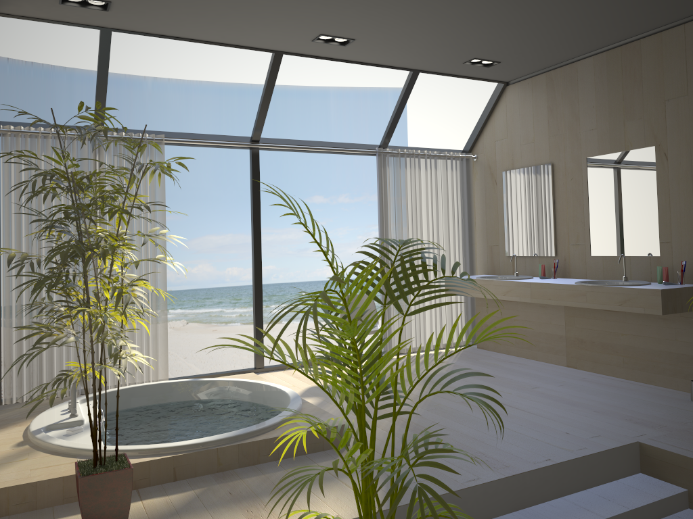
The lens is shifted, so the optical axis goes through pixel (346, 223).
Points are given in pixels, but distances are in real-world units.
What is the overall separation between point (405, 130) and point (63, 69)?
8811 millimetres

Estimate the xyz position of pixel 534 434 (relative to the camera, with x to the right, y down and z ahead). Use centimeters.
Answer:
(109, 123, 349)

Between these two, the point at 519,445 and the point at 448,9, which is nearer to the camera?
the point at 519,445

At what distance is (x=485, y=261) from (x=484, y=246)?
0.55ft

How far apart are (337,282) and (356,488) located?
26.2 inches

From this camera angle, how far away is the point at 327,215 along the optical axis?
53.7 feet

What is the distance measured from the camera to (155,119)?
15.1 m

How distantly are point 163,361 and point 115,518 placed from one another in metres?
2.64

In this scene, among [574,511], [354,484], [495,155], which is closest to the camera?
[354,484]

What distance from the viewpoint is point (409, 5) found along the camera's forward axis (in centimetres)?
407

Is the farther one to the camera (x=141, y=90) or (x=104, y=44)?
(x=141, y=90)

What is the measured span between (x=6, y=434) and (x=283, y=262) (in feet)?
41.7

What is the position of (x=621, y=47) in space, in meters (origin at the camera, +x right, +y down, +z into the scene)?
(2.27, -1.46, 4.95)

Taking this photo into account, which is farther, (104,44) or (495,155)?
(495,155)

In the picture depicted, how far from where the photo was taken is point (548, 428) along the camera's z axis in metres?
3.61

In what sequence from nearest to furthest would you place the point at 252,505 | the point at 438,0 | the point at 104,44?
the point at 252,505, the point at 438,0, the point at 104,44

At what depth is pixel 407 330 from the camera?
239 inches

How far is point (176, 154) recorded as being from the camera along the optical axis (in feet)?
50.2

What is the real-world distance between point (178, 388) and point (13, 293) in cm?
142

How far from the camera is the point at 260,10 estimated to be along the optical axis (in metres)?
4.09

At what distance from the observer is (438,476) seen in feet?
9.53

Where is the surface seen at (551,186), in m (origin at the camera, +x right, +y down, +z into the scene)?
(1.92, -0.35, 5.59)

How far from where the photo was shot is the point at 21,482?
2.65 m
